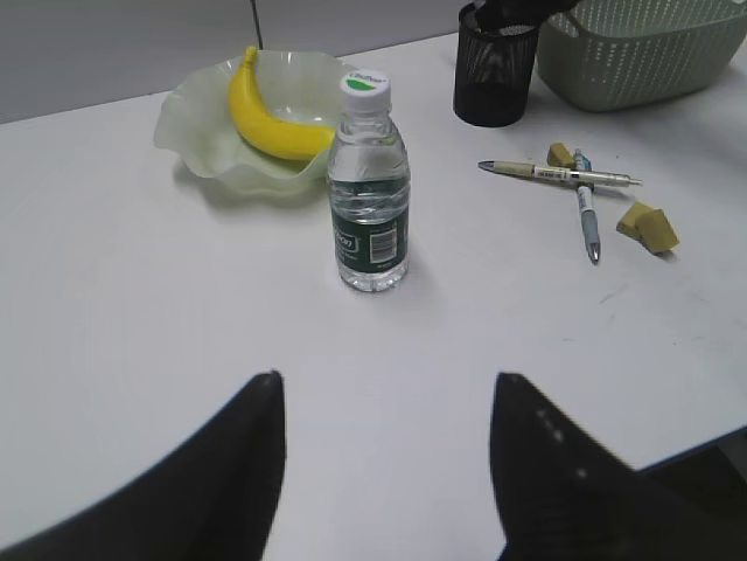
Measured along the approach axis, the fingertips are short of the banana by 17.4 in.
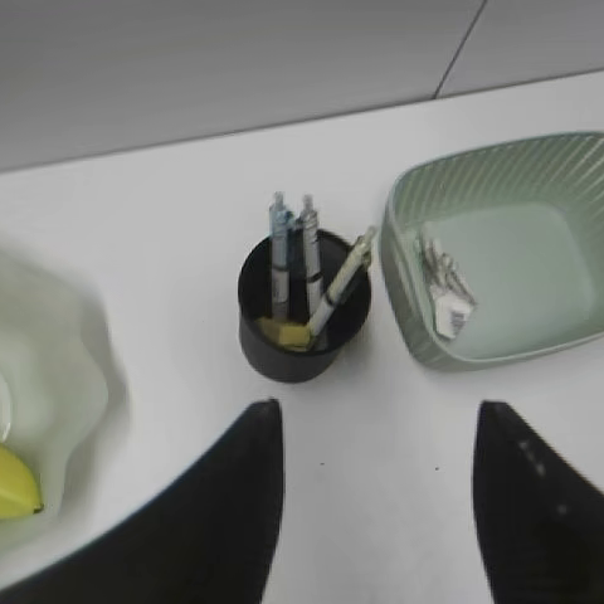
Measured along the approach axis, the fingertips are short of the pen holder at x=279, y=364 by 9.8 in.
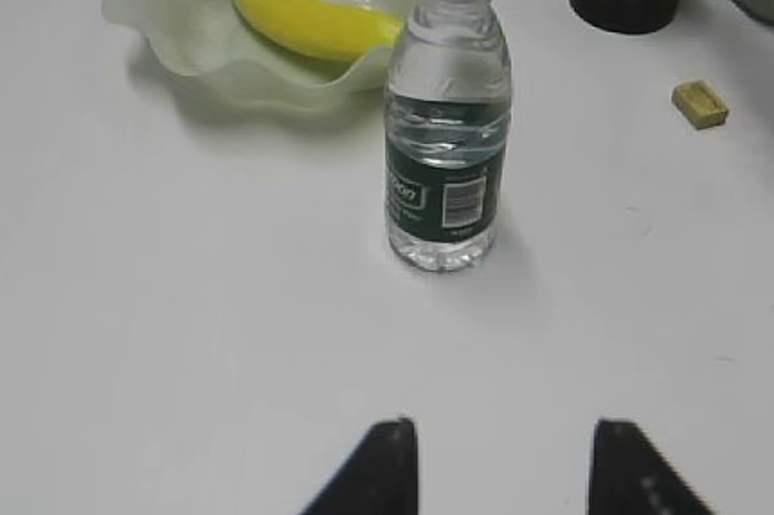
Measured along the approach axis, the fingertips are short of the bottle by 10.9 in.
